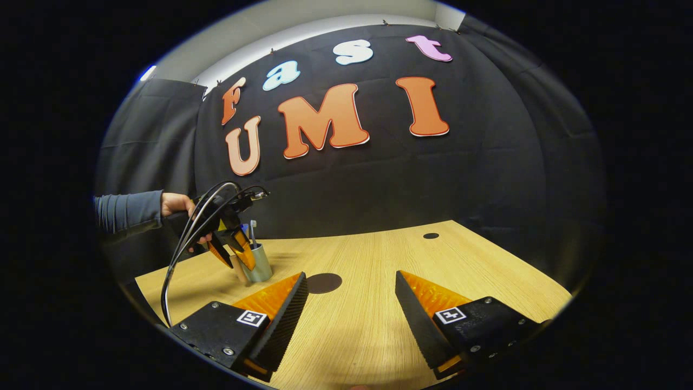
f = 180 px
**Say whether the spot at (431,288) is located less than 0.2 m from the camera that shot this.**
Yes

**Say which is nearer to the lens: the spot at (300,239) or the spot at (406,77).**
The spot at (406,77)

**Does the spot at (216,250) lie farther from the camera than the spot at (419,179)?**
No

